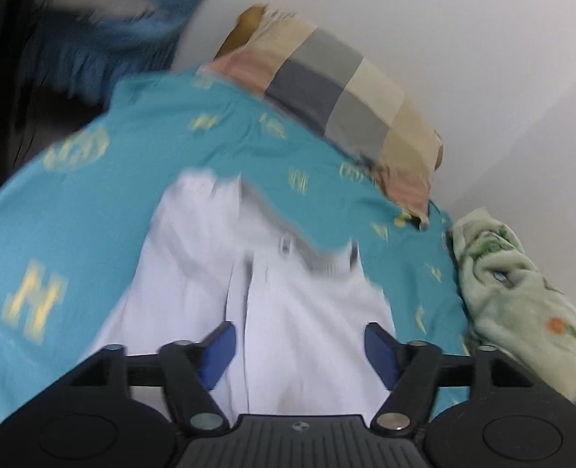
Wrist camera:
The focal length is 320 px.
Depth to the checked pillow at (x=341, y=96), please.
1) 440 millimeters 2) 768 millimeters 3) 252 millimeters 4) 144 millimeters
2
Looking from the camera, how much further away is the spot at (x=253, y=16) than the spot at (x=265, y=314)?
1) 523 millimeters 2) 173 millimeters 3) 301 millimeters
1
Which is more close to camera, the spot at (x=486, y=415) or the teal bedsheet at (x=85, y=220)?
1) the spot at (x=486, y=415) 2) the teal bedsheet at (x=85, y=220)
1
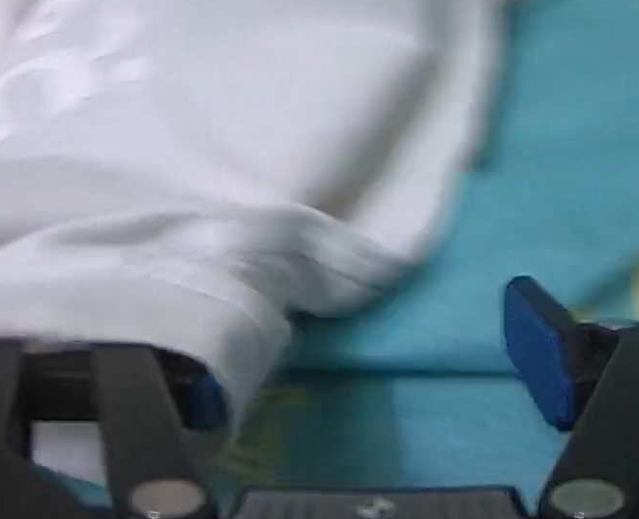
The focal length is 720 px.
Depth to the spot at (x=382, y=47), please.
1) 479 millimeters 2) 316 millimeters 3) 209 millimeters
3
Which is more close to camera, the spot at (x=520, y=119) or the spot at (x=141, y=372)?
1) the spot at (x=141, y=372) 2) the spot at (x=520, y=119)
1
